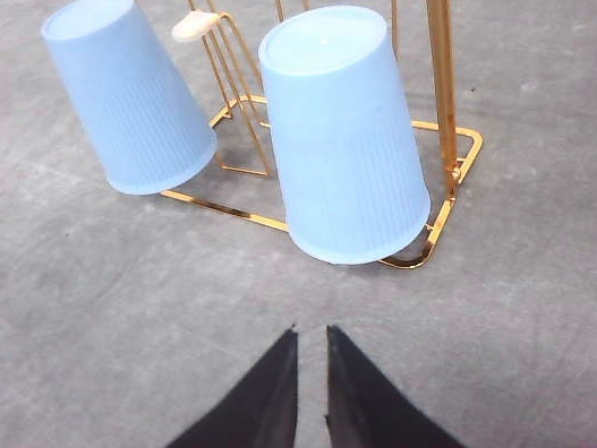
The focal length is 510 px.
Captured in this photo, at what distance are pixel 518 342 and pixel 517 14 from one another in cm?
31.8

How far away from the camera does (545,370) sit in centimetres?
24.7

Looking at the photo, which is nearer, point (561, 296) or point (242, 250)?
point (561, 296)

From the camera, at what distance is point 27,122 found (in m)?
0.54

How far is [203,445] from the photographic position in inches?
2.99

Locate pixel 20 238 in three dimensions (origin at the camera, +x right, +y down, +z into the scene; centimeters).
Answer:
(-22.2, 1.1, 41.9)

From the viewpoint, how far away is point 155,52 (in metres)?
0.31

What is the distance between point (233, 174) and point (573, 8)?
0.32 meters

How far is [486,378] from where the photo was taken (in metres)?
0.25

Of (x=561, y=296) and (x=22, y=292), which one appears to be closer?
(x=561, y=296)

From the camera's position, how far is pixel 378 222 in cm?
25.4

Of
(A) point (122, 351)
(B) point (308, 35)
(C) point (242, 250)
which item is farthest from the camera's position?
(C) point (242, 250)

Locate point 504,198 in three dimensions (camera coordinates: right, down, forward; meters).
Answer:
(0.130, -0.016, 0.320)

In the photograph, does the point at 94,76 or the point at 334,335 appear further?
the point at 94,76

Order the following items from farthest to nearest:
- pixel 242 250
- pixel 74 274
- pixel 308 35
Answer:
1. pixel 74 274
2. pixel 242 250
3. pixel 308 35

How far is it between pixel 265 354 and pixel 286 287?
8.24 inches

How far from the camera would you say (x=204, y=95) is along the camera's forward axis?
49.2cm

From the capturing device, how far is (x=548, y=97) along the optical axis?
0.37 meters

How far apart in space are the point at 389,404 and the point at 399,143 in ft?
0.55

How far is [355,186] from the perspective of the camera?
23.9 cm

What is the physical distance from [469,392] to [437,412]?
0.02 meters

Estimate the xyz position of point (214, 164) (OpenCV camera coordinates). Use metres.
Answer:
(-0.068, -0.048, 0.418)

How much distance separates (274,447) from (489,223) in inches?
10.19
